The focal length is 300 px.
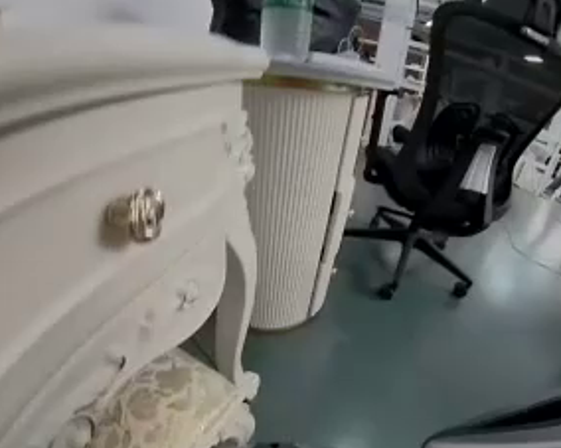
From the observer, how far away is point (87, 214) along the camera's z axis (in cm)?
13.7

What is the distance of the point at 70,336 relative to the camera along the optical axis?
0.13 meters

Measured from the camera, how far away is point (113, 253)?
6.10 inches

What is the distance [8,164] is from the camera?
0.315ft

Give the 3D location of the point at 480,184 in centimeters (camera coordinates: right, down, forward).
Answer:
(63.3, -15.3, 88.5)

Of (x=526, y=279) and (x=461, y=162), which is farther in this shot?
(x=526, y=279)

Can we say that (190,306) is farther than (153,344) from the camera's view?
Yes

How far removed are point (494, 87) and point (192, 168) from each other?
966 millimetres

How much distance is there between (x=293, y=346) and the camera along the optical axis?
2.807 ft

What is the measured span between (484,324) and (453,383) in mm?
395

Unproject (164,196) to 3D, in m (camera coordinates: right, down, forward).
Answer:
(-0.077, -0.021, 0.197)

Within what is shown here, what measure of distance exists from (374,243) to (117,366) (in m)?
1.42

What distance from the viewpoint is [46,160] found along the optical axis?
0.11 meters

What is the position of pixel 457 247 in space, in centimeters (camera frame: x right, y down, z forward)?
(98.9, 9.3, 156.1)

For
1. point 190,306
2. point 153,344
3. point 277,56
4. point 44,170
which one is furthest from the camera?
point 277,56

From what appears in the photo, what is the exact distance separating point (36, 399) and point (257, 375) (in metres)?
0.68

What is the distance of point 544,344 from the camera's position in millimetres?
979

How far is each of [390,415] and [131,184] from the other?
840mm

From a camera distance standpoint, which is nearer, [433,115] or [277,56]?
[277,56]

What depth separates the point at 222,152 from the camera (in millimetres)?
279

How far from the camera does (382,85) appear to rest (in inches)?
22.51

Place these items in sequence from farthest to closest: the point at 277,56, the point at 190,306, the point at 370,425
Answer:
the point at 370,425, the point at 277,56, the point at 190,306

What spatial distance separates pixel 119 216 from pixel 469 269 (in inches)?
64.49
